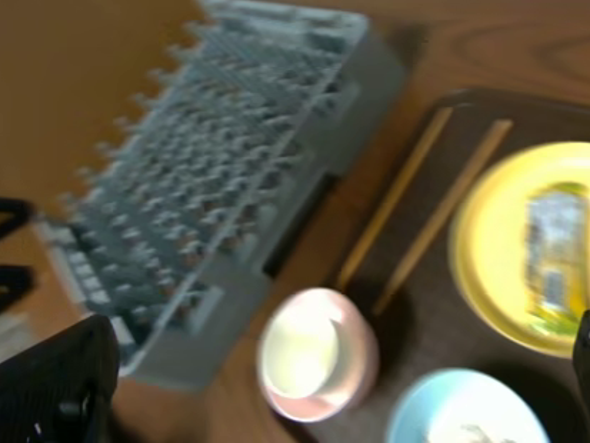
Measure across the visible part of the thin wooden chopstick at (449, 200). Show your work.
Actual size ~ 24.0 cm
Edge pixels: (374, 311), (505, 121)
Size in pixels = sqrt((505 - 374)**2 + (311 - 121)**2) = 231 px
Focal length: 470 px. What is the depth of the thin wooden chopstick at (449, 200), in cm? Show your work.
Distance = focal length * actual size / size in pixels = 470 * 24.0 / 231 = 48.8 cm
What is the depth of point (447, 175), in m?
0.494
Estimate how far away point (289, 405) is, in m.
0.430
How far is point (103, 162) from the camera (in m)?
0.904
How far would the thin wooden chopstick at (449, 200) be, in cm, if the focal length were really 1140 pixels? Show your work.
Distance = focal length * actual size / size in pixels = 1140 * 24.0 / 231 = 118.4 cm
